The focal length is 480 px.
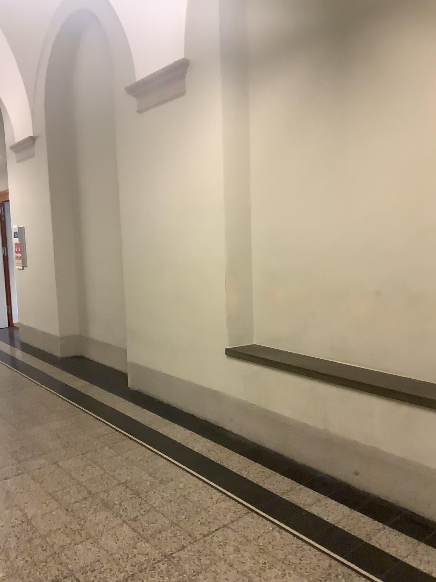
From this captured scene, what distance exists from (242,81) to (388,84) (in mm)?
1250

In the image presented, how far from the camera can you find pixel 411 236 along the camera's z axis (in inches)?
114

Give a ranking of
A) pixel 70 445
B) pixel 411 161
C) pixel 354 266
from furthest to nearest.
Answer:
pixel 70 445, pixel 354 266, pixel 411 161

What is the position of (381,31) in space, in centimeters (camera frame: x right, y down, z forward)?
(100, -153, 292)

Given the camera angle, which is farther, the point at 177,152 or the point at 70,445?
the point at 177,152

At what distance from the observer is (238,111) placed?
12.4 ft

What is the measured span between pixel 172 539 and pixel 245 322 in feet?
6.19

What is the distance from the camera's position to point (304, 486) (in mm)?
3027

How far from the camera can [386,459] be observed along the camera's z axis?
9.37 feet

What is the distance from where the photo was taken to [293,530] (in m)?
2.59

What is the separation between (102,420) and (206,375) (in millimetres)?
1003

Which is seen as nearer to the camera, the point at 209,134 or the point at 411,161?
the point at 411,161

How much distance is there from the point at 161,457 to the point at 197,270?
153 cm

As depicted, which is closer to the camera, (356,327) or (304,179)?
(356,327)

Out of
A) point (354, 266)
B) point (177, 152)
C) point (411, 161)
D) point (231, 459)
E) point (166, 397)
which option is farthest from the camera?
point (166, 397)

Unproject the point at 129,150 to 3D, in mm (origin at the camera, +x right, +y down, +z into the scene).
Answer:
(-880, -1349, 4828)

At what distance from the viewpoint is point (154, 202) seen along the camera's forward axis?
455 cm

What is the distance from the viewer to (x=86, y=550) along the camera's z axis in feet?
8.06

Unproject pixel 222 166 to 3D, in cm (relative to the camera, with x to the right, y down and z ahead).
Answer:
(4, -93, 376)

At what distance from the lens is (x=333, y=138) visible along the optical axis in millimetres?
3254

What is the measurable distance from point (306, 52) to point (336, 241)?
1337 mm

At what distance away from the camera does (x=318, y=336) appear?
3525 mm

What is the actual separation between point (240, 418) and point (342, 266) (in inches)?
58.8
